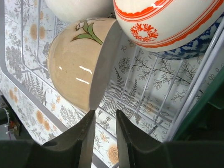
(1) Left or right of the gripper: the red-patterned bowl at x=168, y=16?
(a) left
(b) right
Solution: (b) right
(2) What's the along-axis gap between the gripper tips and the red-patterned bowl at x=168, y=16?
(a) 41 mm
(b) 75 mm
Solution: (a) 41 mm
